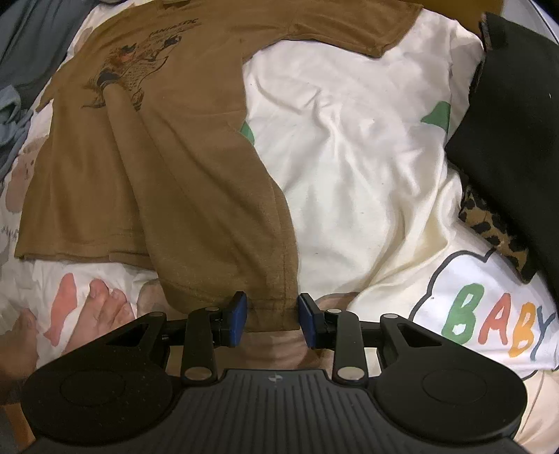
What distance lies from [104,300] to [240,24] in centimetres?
40.7

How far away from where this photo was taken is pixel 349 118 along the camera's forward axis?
0.214 meters

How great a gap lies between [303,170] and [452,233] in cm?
12.7

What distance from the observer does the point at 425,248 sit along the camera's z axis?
0.158 metres

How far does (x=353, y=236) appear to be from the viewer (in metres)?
0.181

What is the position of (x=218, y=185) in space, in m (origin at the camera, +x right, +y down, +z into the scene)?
(-0.041, -0.032, 0.170)

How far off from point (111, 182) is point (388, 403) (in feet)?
0.966

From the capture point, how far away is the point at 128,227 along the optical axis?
21.8 centimetres

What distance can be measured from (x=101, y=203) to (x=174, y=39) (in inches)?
11.98

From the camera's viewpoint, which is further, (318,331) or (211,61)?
(211,61)

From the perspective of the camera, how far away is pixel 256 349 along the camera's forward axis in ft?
0.553

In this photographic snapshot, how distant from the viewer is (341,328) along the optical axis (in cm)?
8.1

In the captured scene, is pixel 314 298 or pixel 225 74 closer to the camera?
pixel 314 298

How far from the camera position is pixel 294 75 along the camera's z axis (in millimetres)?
245

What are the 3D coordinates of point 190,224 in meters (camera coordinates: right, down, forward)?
(-0.059, -0.006, 0.169)

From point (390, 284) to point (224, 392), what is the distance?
0.137 m

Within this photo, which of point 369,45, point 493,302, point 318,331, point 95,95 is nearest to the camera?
point 318,331

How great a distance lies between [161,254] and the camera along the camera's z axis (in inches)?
6.38

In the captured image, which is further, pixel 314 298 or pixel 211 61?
pixel 211 61

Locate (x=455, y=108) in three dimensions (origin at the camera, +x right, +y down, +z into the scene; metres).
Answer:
(0.171, -0.121, 0.187)

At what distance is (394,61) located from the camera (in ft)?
0.761

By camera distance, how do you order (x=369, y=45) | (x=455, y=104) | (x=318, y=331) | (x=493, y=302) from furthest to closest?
(x=369, y=45) > (x=455, y=104) > (x=493, y=302) > (x=318, y=331)

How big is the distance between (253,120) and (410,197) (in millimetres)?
159
